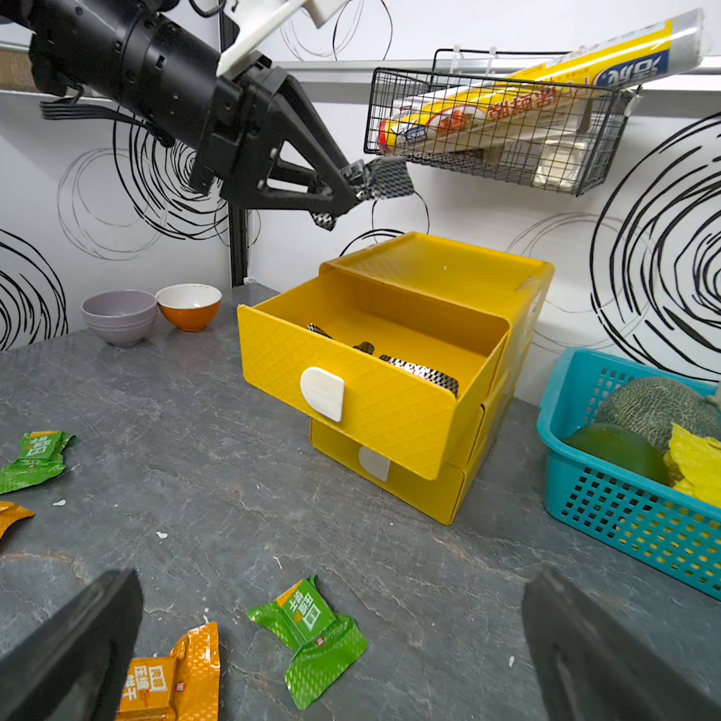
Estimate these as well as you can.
lateral gap to the drawer at column 400, row 416 - right by 4.4 cm
lateral gap to the green cookie packet at column 324, row 639 - left by 0.6 cm
TCP to the green cookie packet at column 324, row 639 along tool axis - 12.7 cm
TCP to the drawer at column 400, row 416 along tool axis - 15.9 cm
